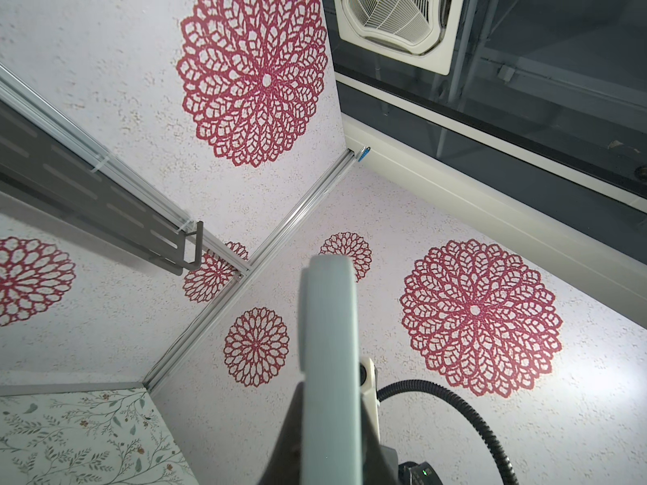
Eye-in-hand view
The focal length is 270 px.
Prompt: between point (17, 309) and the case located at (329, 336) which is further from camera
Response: point (17, 309)

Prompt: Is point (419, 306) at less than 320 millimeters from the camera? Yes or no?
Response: no

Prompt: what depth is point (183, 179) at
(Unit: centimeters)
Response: 57.9

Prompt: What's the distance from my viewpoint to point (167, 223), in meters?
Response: 0.568

